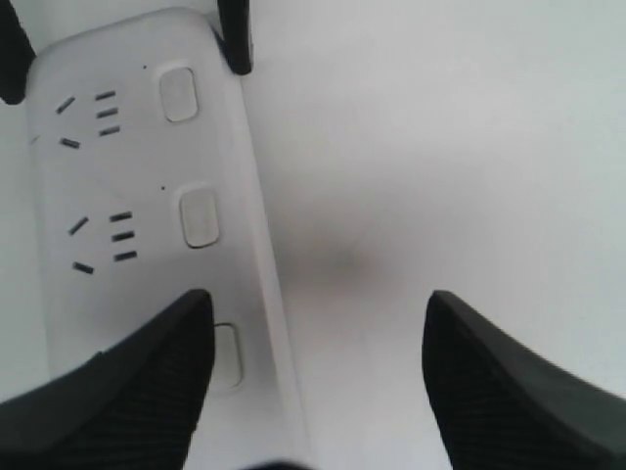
<question>Can u tell how long the switch at (199,212) is
Give it in centimetres. Tell me briefly.</question>
<answer>Around 1.8 centimeters, longest side.</answer>
<question>For a two-finger grasp, how wide is the switch at (199,212), in centimetres? Tell me briefly.</question>
<answer>Somewhere near 1.1 centimeters.</answer>
<question>I'd like the distance from the camera to the switch at (199,212). Give it in centimetres. Answer in a sentence.</question>
<answer>I'd estimate 15.2 centimeters.</answer>
